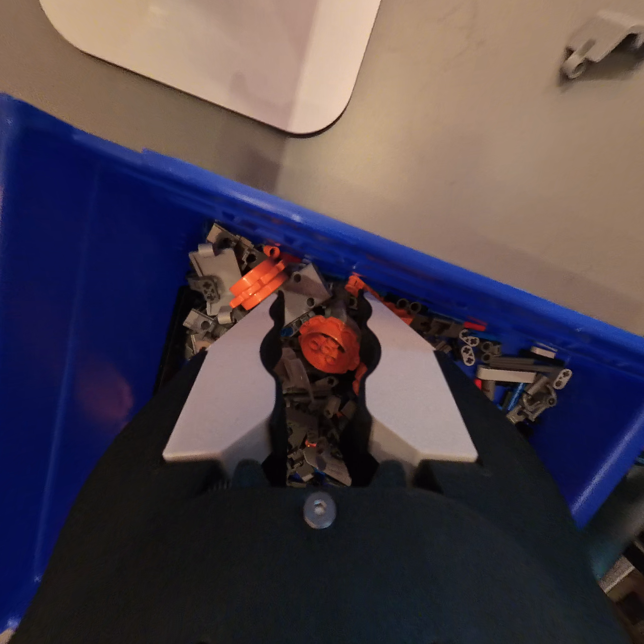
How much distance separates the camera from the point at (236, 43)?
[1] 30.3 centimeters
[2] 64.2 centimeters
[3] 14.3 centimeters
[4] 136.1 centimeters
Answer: 3
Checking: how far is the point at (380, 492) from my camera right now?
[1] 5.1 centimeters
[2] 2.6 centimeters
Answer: 1
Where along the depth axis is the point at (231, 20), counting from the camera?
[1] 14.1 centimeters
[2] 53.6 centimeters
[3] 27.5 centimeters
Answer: 1
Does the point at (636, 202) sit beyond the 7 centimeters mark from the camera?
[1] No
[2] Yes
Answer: 2
